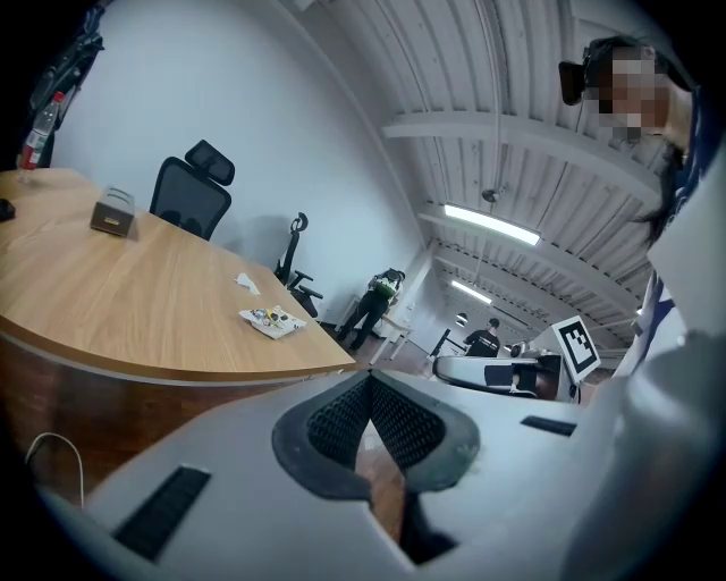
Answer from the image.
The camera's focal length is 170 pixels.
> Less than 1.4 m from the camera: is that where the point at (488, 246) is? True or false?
False.
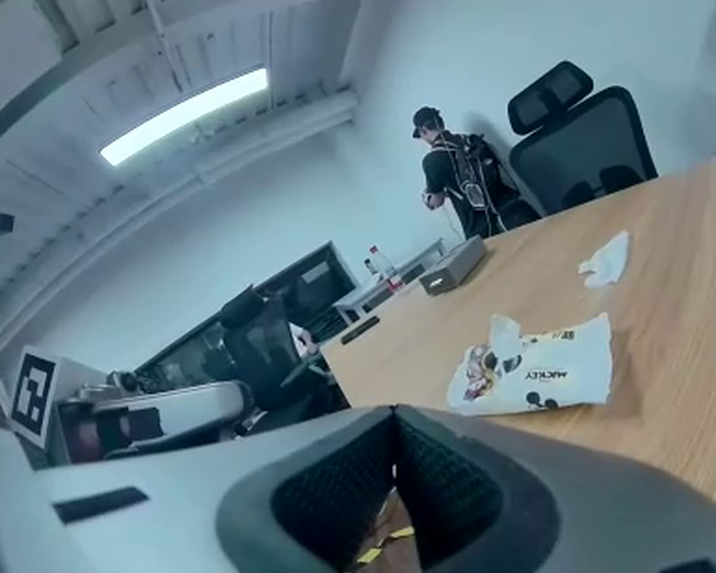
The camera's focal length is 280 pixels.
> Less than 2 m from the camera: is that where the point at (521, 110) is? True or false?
True.
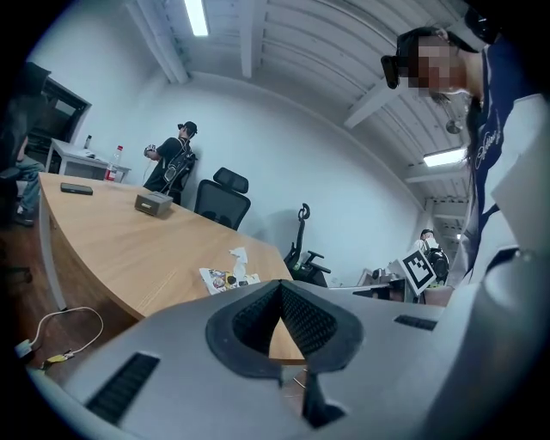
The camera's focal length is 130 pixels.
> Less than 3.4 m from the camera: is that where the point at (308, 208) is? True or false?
True.
